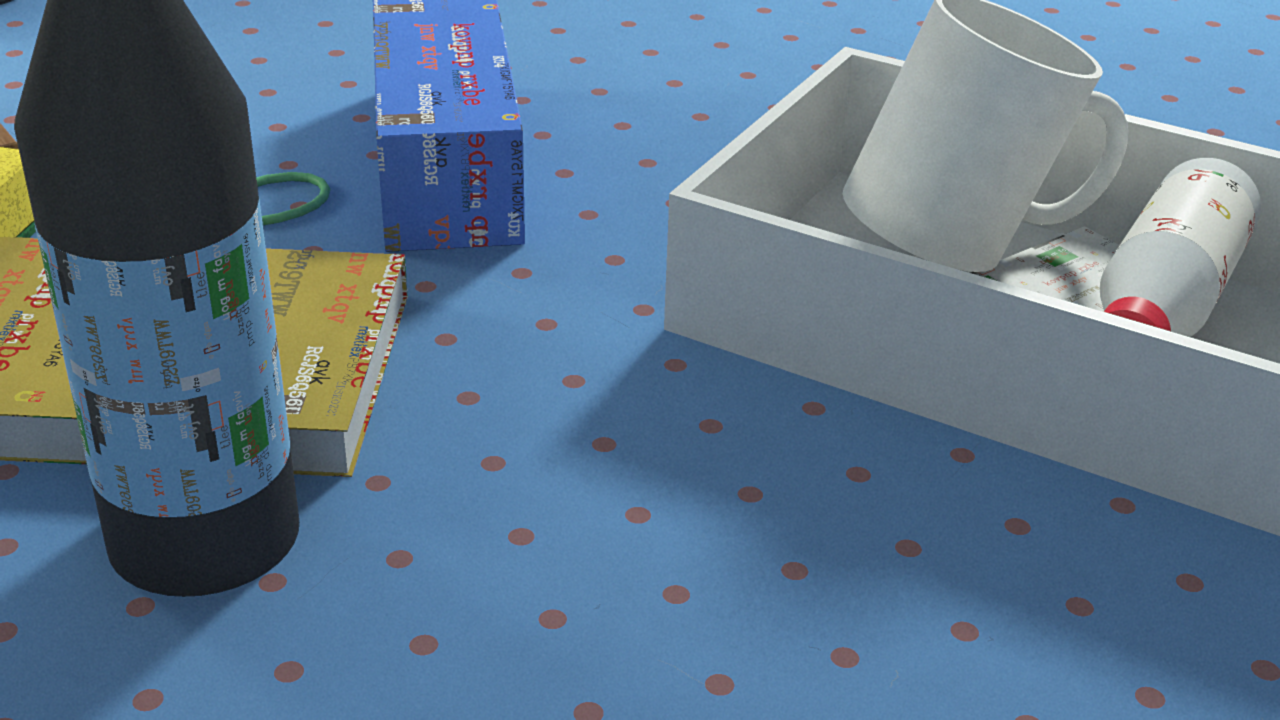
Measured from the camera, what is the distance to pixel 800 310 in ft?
2.380

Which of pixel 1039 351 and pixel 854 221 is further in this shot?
pixel 854 221

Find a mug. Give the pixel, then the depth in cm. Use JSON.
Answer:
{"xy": [978, 135], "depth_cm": 71.7}

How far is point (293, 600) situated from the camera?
2.003 ft

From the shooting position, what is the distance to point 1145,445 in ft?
2.192

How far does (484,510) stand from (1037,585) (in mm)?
225

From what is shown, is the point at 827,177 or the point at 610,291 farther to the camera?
the point at 827,177

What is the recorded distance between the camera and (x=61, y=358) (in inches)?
27.43

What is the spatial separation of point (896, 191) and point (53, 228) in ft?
1.257

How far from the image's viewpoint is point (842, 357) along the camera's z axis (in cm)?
72.6

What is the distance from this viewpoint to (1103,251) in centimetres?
79.0

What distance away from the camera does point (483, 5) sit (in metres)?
0.932

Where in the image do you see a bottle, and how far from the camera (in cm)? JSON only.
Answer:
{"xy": [1183, 247], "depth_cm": 70.0}

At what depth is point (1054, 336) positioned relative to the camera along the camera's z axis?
2.181ft

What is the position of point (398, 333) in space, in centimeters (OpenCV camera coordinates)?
(-11.6, -1.3, 76.5)

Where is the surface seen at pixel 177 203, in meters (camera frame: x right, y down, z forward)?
(-0.152, -0.051, 0.520)

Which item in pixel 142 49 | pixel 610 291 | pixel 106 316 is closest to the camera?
pixel 142 49

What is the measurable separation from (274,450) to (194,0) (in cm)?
59.8

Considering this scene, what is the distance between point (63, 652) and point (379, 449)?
0.525ft
